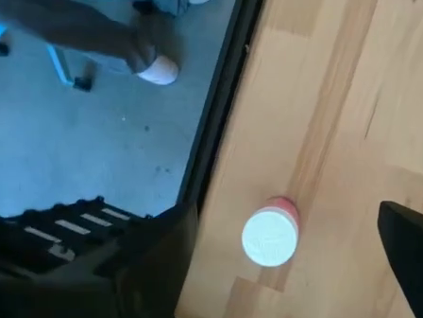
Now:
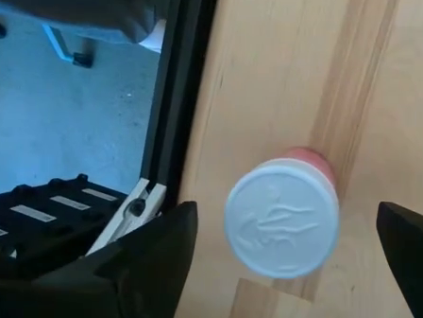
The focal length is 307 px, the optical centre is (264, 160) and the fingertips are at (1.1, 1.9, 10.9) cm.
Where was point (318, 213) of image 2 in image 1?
[288, 236]
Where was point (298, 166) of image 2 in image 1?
[280, 212]
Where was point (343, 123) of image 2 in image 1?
[306, 182]
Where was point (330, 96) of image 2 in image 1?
[301, 161]
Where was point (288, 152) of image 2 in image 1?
[273, 199]
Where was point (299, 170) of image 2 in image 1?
[282, 215]
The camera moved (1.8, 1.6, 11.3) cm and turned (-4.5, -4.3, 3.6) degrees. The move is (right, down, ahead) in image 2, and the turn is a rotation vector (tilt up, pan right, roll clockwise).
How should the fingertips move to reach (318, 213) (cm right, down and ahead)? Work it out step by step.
Match in image 1: (288, 236)
Lens distortion: small
With the camera's turn undone = (288, 236) rotated by (4.5, 4.3, -3.6) degrees = (315, 209)
Shift in y = 209 - 213 = -4 px, too small to triangulate
Depth ≈ 9.7 cm
Right of the camera = (x - centre x) · depth / focal length = (318 - 264) · 9.7 / 307 = 1.7 cm
Down from the camera = (y - centre y) · depth / focal length = (213 - 160) · 9.7 / 307 = 1.7 cm
Offset = (right, down, depth) - fingertips = (1.7, 1.7, 9.7) - (1.1, 1.9, 10.9) = (0.6, -0.2, -1.2) cm
Would the fingertips close on that exact spot? yes
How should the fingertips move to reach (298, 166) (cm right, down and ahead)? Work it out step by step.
Match in image 1: (280, 212)
Lens distortion: small, but the parallax is too slight for a reliable depth
Depth ≈ 10.2 cm
Right of the camera = (x - centre x) · depth / focal length = (298 - 264) · 10.2 / 307 = 1.1 cm
Down from the camera = (y - centre y) · depth / focal length = (166 - 160) · 10.2 / 307 = 0.2 cm
Offset = (right, down, depth) - fingertips = (1.1, 0.2, 10.2) - (1.1, 1.9, 10.9) = (0.0, -1.7, -0.7) cm
Would the fingertips close on that exact spot? maybe
